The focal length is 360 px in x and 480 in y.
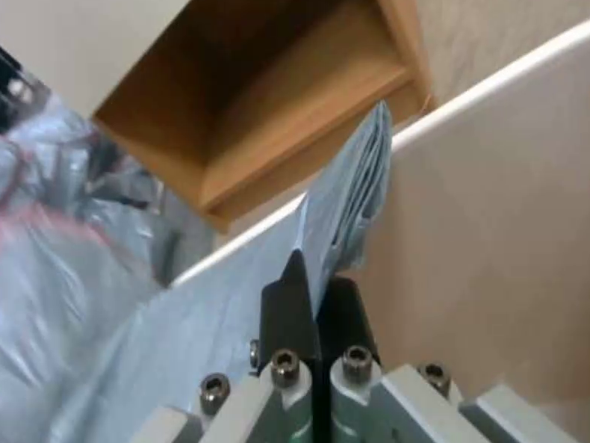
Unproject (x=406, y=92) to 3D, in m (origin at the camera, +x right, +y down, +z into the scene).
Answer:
(0.154, -0.134, 0.514)

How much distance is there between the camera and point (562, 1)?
483mm

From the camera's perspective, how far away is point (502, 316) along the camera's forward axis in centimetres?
23.4

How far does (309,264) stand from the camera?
130 millimetres

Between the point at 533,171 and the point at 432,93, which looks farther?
the point at 432,93

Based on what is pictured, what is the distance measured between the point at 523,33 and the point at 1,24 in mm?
642

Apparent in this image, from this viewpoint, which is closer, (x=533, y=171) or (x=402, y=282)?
(x=533, y=171)

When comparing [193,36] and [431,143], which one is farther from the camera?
[193,36]

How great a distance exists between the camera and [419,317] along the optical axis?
0.24 m

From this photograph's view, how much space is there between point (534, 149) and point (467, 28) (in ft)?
1.47

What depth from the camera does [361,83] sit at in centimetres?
52.7

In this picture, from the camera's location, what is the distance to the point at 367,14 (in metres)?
0.57

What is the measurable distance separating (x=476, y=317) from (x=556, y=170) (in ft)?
0.29

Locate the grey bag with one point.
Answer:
(216, 325)

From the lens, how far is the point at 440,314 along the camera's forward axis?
236 millimetres

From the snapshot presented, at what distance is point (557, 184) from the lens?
18.0cm

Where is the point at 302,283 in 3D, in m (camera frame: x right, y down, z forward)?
(0.002, 0.016, 0.123)

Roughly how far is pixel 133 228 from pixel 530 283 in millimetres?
676
